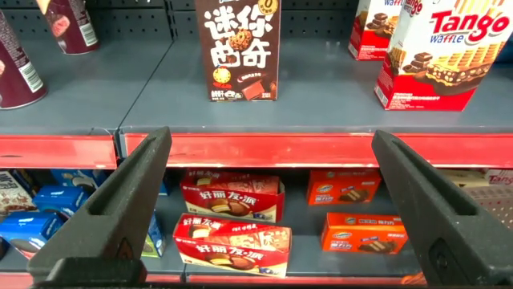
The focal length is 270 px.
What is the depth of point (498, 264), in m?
0.063
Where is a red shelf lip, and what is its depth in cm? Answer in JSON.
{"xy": [30, 152], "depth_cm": 30.1}
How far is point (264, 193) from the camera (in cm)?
58.8
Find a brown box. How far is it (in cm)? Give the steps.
Location: (237, 23)
Opposite edges: (202, 50), (278, 50)
Apparent size = 278 - 202 = 76 px
Real size: about 8.3 cm
Distance = focal length * real size / apparent size = 270 * 8.3 / 76 = 29.5 cm
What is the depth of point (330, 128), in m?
0.297
